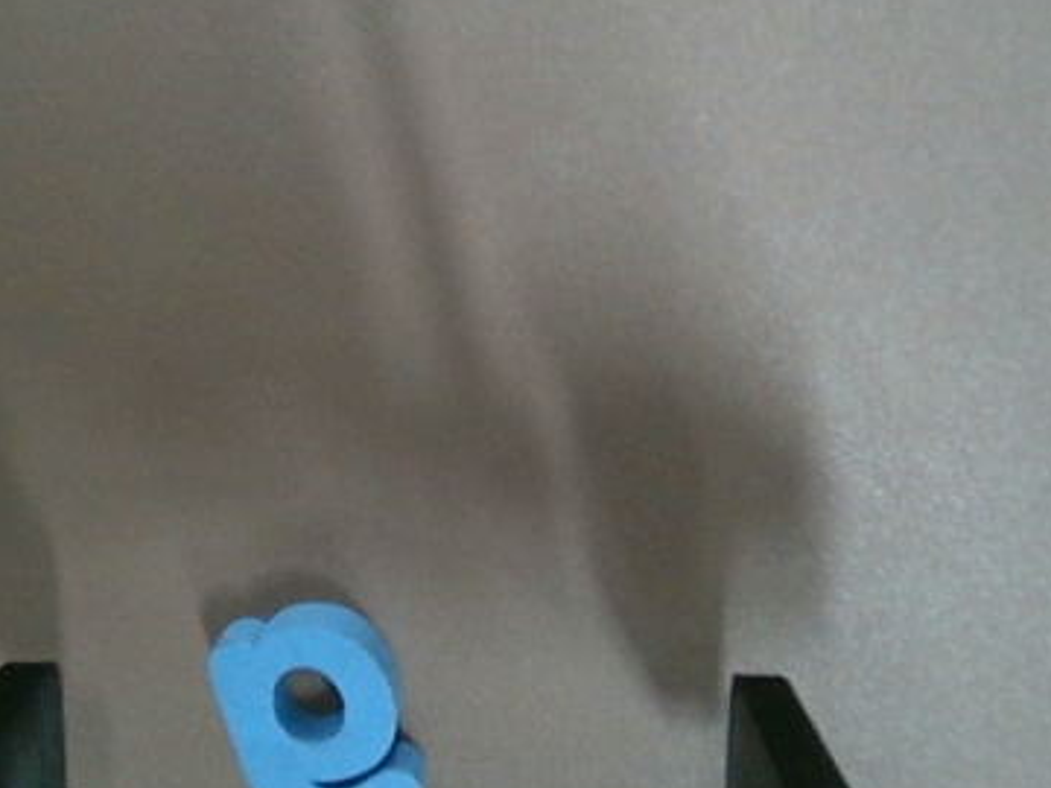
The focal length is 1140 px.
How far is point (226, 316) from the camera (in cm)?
15.1
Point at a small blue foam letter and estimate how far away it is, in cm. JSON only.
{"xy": [340, 777], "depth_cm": 15.5}
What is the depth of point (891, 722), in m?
0.16
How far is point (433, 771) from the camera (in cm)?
16.2
